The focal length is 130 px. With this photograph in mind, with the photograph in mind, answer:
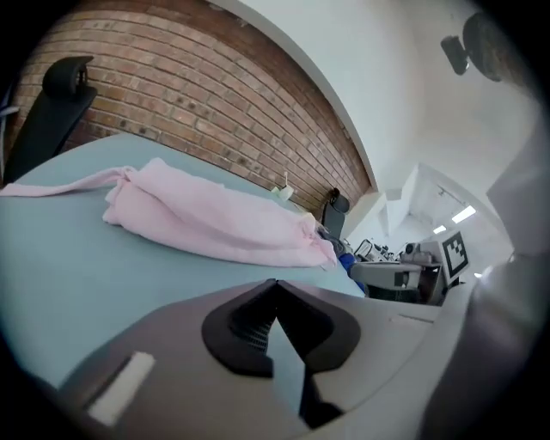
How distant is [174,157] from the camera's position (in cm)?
40.2

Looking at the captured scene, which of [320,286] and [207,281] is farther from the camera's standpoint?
[320,286]

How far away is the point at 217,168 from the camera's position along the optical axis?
0.605 metres

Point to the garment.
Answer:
[215, 228]

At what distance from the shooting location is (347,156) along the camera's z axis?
966 mm

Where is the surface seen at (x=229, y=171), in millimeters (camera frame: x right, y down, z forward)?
(-241, -254, 657)

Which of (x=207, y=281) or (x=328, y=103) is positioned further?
(x=328, y=103)

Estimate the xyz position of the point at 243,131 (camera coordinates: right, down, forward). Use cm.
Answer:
(-14.8, -43.2, 56.2)

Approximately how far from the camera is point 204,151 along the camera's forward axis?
21.25 inches

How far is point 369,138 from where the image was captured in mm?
756

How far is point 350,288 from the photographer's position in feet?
1.190

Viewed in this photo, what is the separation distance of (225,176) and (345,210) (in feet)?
3.742

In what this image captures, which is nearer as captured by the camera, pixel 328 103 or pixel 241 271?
pixel 241 271

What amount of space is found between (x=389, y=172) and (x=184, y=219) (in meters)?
1.910

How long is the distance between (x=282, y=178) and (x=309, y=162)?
231 mm

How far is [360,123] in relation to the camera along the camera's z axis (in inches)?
25.25

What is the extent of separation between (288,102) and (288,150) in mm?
272

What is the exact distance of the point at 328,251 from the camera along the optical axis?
0.358 metres
